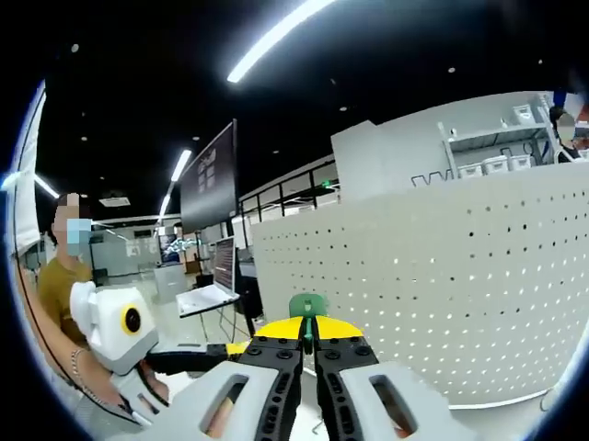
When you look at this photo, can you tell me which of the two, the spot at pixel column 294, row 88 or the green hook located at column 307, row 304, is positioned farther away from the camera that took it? The spot at pixel column 294, row 88 is more distant.
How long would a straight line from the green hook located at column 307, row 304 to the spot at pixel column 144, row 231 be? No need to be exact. It comes to 6.1 m.
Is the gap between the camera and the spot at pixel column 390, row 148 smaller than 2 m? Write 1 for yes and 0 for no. 0
